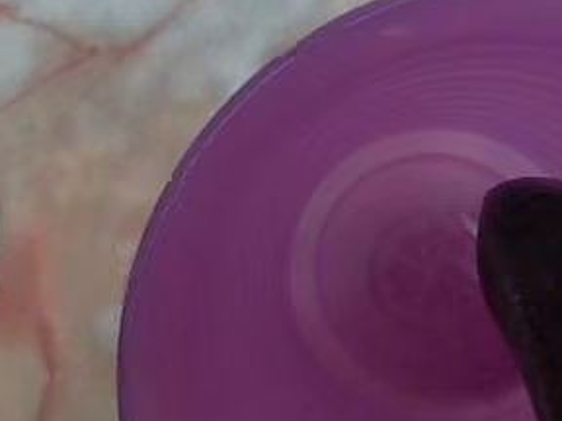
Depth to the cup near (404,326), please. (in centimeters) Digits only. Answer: 13
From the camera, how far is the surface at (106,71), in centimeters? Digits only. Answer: 19
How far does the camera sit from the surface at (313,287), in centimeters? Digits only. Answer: 13
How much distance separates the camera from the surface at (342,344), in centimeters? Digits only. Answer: 13
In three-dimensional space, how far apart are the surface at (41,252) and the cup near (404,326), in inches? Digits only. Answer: 4
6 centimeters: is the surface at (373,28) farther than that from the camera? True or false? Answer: true
